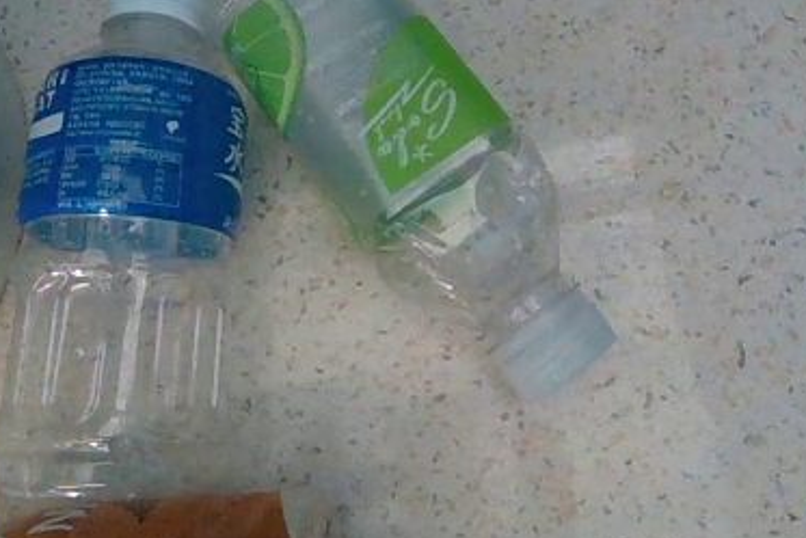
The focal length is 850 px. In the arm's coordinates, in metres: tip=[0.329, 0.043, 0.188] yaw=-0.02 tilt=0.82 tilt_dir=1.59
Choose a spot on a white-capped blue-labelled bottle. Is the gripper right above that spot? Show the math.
White-capped blue-labelled bottle: pixel (130, 206)
Where the gripper would land: (424, 460)
Error right in the image ≈ -0.076 m
Error up in the image ≈ 0.064 m
Image right, in the arm's axes = (cos(yaw), sin(yaw)) = (cos(-0.02), sin(-0.02)) = (1.000, -0.020)
Image up, in the arm's axes = (-sin(yaw), cos(yaw)) = (0.020, 1.000)
Move = error right × image right + error up × image up = -0.076 × (1.000, -0.020) + 0.064 × (0.020, 1.000) = (-0.075, 0.066) m
Goal = tip + move = (0.329, 0.043) + (-0.075, 0.066) = (0.254, 0.109) m
Distance to move = √((-0.075)² + 0.066²) = 0.100 m
Lined up (within 0.02 m)? 0.100 ≥ 0.02, so no
